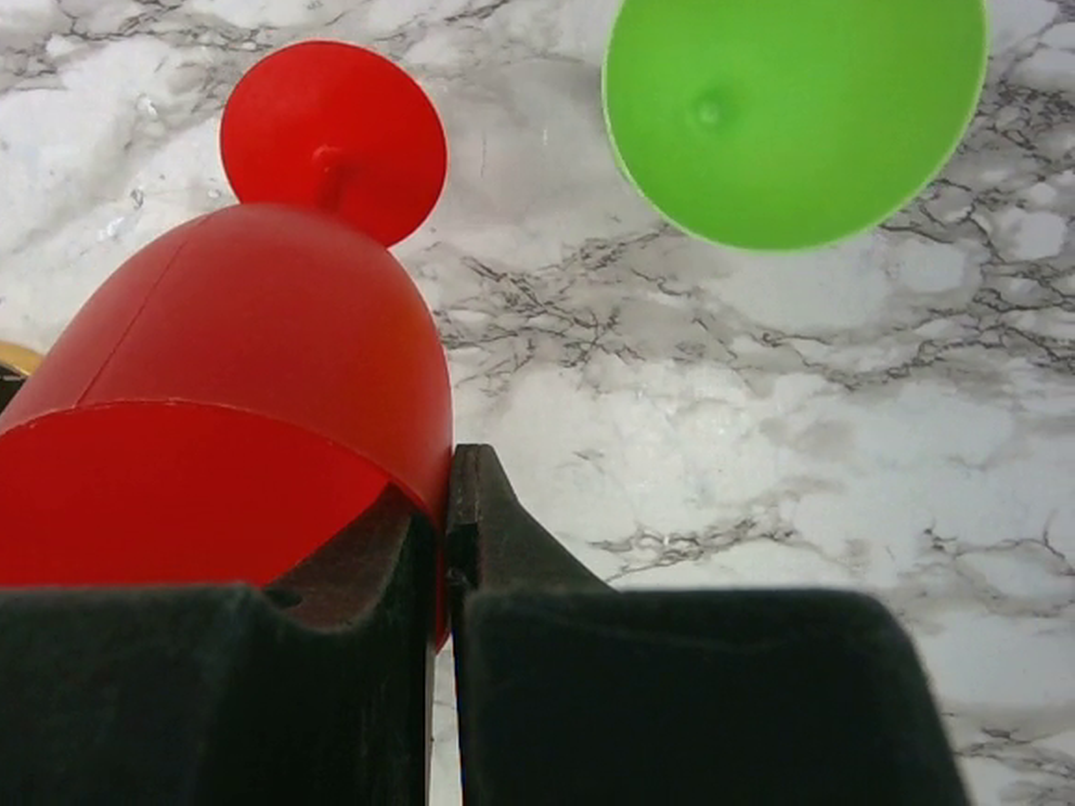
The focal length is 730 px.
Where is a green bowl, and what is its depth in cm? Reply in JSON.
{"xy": [797, 58], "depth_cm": 17.4}
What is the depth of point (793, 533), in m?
0.364
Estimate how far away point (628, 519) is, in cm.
37.3
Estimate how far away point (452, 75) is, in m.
0.331
